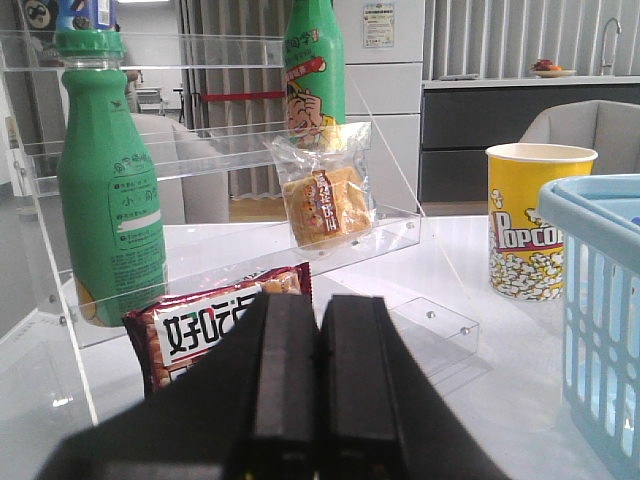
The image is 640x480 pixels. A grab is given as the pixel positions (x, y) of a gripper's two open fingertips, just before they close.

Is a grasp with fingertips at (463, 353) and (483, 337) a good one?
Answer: Yes

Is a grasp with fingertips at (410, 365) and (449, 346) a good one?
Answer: No

